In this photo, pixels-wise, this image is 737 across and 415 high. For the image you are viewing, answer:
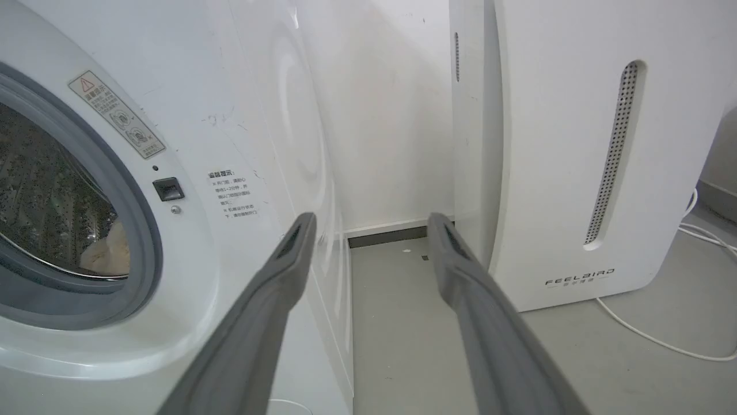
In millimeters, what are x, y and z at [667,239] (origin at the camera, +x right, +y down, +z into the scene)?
(597, 64, 533)

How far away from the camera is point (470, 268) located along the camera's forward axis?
8.5 cm

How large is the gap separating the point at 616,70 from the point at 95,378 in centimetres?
83.4

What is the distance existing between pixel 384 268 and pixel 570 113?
1.939 feet

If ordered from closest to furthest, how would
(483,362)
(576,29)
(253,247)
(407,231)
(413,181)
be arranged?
1. (483,362)
2. (253,247)
3. (576,29)
4. (413,181)
5. (407,231)

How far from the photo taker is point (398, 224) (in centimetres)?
90.1

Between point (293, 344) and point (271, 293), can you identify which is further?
point (293, 344)

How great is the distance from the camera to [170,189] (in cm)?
26.8

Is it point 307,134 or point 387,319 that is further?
point 387,319

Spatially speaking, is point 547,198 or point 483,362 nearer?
point 483,362

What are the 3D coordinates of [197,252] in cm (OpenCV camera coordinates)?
(-18.4, 4.9, 30.5)

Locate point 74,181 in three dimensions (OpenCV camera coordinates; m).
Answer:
(-0.655, -0.058, 0.607)

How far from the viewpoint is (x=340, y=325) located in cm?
49.7

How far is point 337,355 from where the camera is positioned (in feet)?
1.399

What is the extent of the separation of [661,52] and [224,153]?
552 mm

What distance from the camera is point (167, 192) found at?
0.270 metres

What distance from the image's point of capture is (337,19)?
631 mm

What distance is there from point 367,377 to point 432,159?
0.564 meters

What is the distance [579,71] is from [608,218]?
0.907 ft

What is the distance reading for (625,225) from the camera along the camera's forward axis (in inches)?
19.68

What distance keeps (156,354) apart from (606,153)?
711 mm

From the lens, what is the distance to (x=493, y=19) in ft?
1.187

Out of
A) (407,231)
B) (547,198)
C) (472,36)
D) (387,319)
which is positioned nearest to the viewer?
(472,36)
